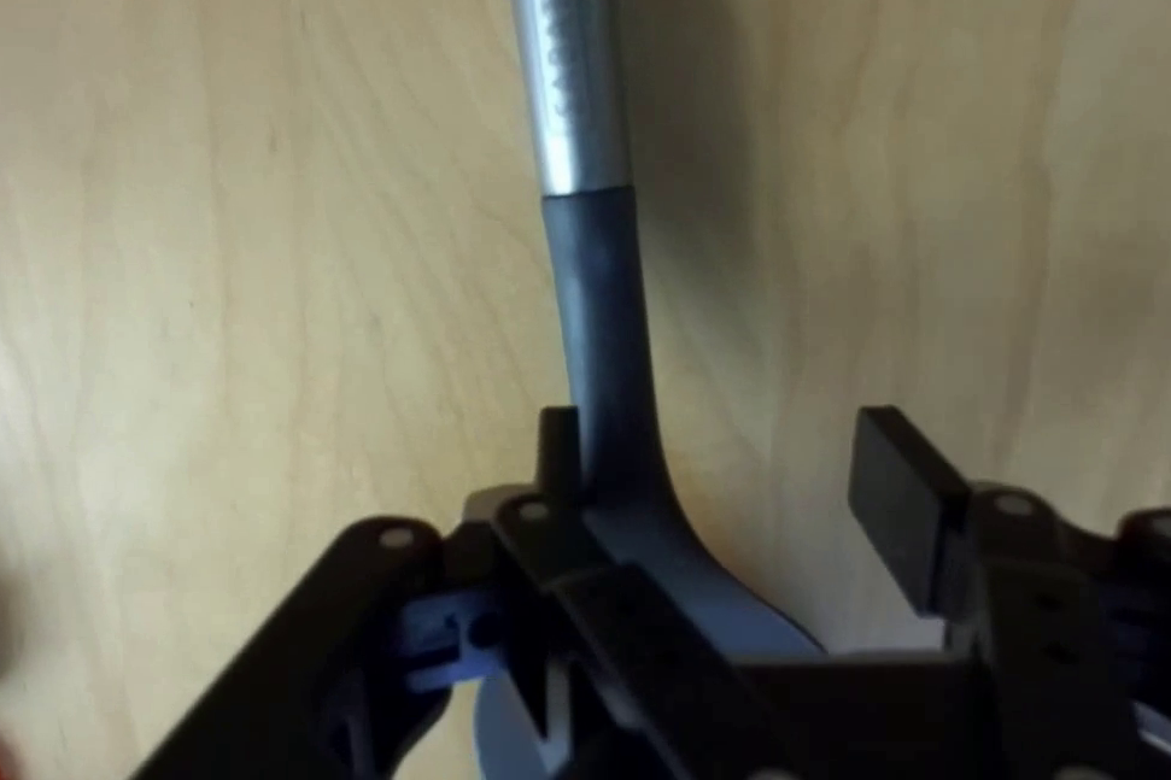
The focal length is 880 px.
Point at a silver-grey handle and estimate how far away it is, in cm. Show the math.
Location: (569, 58)
Opposite edges: (520, 56), (614, 43)
Apparent span = √((614 − 520)² + (56 − 43)²) = 95 px
True span ≈ 1.7 cm
Distance from the camera = focal length × true span / apparent span = 880 × 1.7 / 95 = 15.7 cm
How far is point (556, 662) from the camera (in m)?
0.102
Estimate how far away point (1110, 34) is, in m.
0.169
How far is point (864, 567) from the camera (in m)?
0.201
